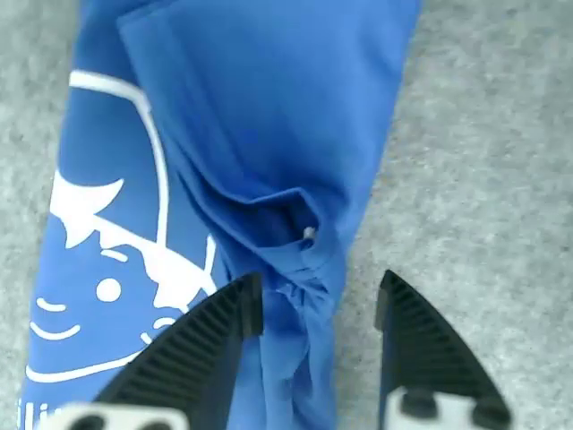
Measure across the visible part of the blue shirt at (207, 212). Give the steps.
Real span ≈ 11.5 cm
Opposite edges: (53, 187), (353, 237)
Apparent span = √((353 − 53)² + (237 − 187)²) = 304 px
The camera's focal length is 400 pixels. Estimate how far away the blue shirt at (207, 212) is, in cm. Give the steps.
Depth = focal length × real span / apparent span = 400 × 11.5 / 304 = 15.1 cm
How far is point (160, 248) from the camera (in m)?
0.164
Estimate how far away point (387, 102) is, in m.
0.140
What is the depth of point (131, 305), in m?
0.175
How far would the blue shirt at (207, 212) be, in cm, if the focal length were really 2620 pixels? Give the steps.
Depth = focal length × real span / apparent span = 2620 × 11.5 / 304 = 99.1 cm
